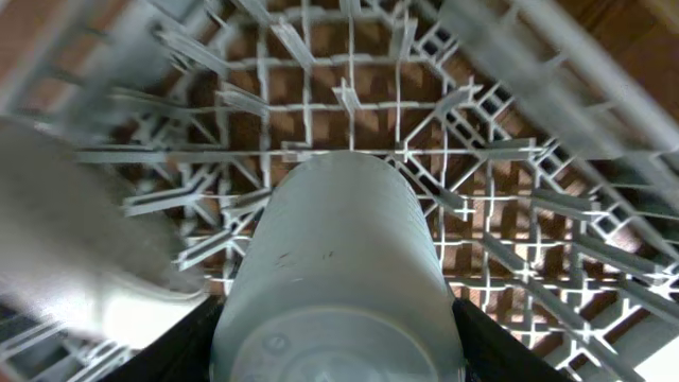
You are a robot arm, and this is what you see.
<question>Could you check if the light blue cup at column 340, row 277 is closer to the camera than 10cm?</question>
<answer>Yep</answer>
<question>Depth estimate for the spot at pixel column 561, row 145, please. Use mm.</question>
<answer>About 269mm</answer>
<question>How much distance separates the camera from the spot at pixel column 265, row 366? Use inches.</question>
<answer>About 2.8in</answer>
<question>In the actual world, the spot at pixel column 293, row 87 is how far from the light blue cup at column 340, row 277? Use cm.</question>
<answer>About 25.0cm</answer>
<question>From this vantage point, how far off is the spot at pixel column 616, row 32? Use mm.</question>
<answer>About 268mm</answer>
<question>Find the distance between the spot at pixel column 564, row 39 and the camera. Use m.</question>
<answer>About 0.188m</answer>
